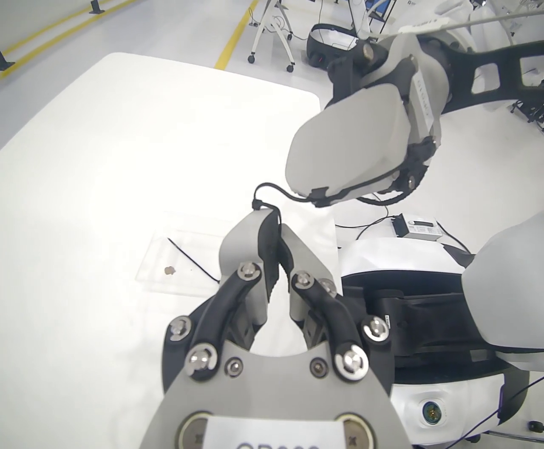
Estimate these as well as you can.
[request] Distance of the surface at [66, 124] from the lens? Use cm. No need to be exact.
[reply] roughly 35 centimeters
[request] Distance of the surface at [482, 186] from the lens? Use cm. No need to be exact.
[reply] roughly 165 centimeters
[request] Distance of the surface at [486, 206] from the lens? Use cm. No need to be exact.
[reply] roughly 153 centimeters
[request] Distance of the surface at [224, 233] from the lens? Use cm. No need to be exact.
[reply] roughly 31 centimeters
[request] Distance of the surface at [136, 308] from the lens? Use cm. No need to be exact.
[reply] roughly 24 centimeters
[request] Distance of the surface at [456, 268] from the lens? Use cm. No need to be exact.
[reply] roughly 67 centimeters
